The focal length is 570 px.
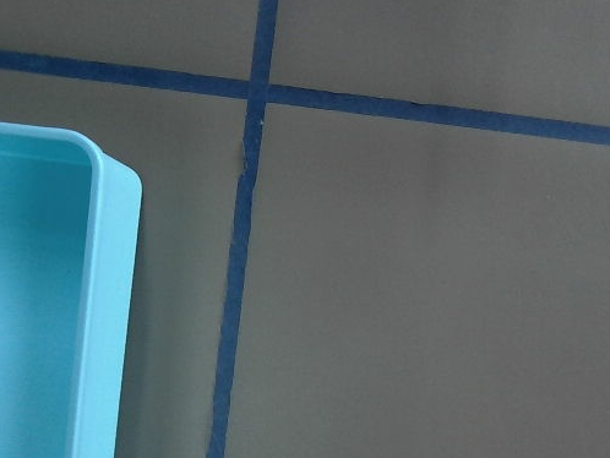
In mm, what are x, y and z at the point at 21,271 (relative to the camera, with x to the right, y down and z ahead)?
(-160, 24, 316)

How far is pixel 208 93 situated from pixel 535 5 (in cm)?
19.1

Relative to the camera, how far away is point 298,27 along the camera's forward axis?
32.1cm

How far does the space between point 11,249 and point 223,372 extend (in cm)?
13.9

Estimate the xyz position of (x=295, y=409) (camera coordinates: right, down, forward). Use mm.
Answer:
(-5, 107, 330)

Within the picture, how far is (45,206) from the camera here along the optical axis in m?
0.315

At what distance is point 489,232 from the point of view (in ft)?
1.085

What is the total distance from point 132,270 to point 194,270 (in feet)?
0.111

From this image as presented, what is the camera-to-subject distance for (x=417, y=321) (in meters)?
0.331

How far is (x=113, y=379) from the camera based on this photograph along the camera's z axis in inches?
11.33

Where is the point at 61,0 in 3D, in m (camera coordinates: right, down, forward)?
(-0.135, -0.126, 0.314)

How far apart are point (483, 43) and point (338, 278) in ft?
0.513

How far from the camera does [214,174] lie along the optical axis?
322 millimetres

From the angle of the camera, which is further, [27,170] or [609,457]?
[609,457]

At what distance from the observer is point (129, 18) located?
31.6cm

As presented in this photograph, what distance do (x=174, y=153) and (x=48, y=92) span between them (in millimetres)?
77

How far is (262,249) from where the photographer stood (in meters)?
0.325

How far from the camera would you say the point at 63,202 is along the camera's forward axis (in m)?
0.315

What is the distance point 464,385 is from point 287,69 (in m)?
0.210
